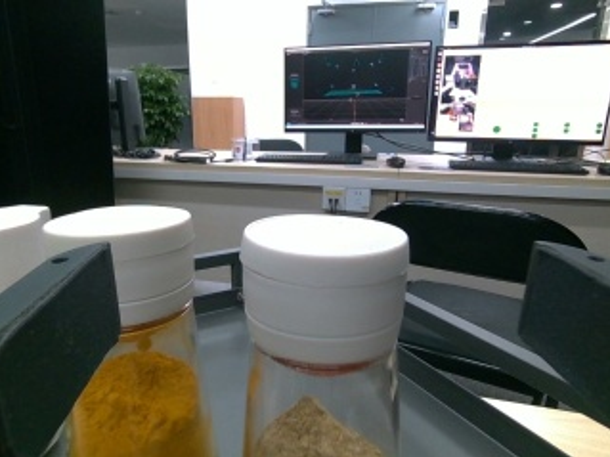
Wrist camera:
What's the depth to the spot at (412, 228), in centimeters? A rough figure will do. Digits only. 100
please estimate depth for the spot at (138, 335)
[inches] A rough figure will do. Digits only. 6
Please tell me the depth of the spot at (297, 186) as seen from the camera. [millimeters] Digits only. 1595
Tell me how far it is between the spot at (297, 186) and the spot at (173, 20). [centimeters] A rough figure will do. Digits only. 351
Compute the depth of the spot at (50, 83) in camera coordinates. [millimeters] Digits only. 1319
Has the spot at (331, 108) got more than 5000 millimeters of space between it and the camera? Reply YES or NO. NO
